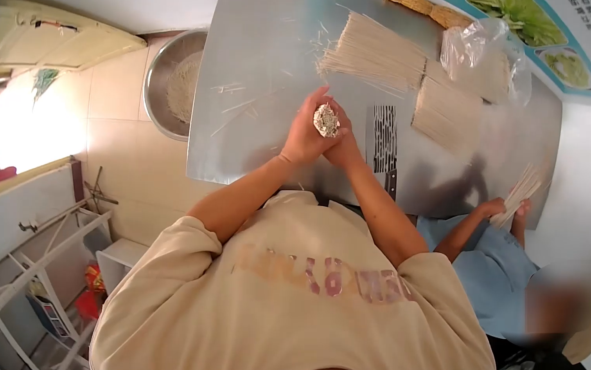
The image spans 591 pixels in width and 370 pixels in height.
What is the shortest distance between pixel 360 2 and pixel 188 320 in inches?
31.60

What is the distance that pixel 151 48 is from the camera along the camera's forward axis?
122.2 cm

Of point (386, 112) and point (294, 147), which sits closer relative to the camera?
point (294, 147)

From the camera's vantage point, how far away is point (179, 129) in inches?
54.07

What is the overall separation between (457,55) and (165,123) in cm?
154.9

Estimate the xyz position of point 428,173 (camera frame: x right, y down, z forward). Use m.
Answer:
(0.756, -0.065, 1.223)

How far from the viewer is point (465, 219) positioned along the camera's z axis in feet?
1.894

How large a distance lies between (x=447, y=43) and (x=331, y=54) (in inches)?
14.42

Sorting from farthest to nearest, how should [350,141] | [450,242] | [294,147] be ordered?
[450,242] > [350,141] > [294,147]

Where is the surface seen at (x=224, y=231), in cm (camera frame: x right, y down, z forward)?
(-12.2, 8.0, 39.8)

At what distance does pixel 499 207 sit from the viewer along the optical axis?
56.1 centimetres

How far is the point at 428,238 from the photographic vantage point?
0.732 meters

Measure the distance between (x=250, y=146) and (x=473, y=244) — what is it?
2.358 ft

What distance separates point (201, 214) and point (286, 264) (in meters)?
0.178

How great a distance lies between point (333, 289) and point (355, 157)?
296mm

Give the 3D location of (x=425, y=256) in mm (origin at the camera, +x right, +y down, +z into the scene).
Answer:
(232, 129, 372)

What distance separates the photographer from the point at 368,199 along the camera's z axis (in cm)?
45.7

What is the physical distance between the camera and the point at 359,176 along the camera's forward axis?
0.467m

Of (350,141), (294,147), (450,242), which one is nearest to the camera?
(294,147)

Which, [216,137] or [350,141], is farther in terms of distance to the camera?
[216,137]

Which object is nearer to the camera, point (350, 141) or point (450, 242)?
point (350, 141)

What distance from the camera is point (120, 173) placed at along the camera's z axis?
1.405 m

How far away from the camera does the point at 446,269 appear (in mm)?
338
